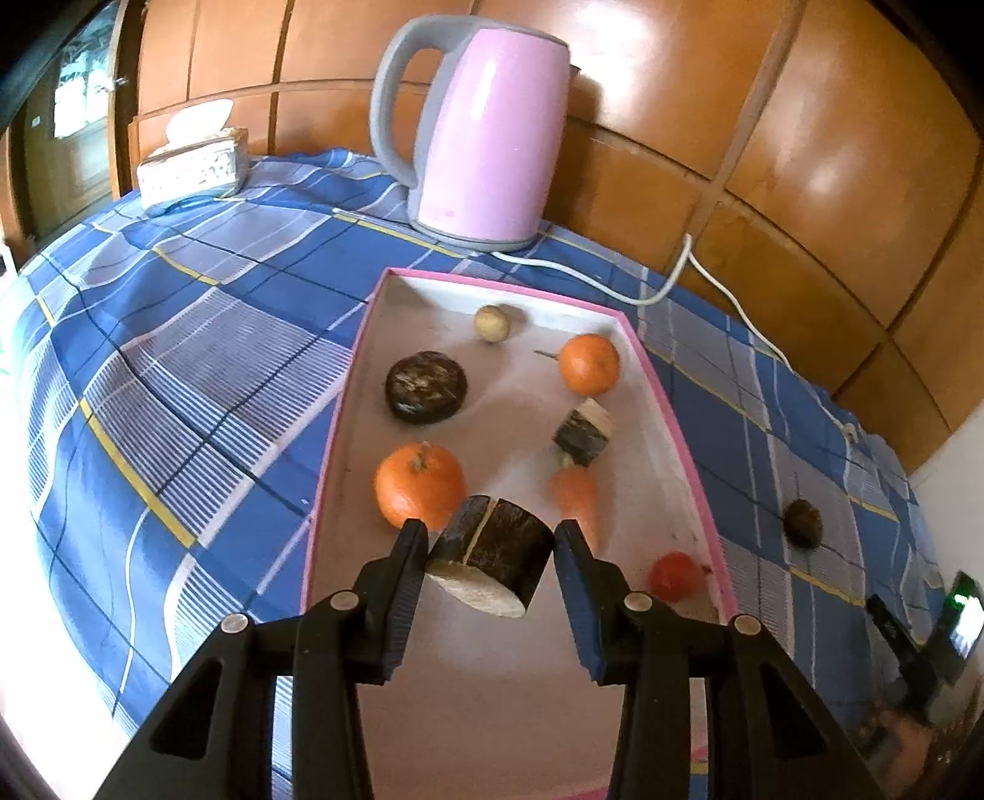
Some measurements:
which nearer the red fruit near 675,576 vs the pink kettle near 486,130 = the red fruit
shallower of the pink-rimmed white tray near 641,452 and the dark round fruit near 426,386 = the dark round fruit
direct distance the pink-rimmed white tray near 641,452–the small pale round fruit near 492,322 = 5.1 inches
the dark round fruit near 426,386 width across = 1.7 inches
the small pale round fruit near 492,322 camera distance = 9.6 inches
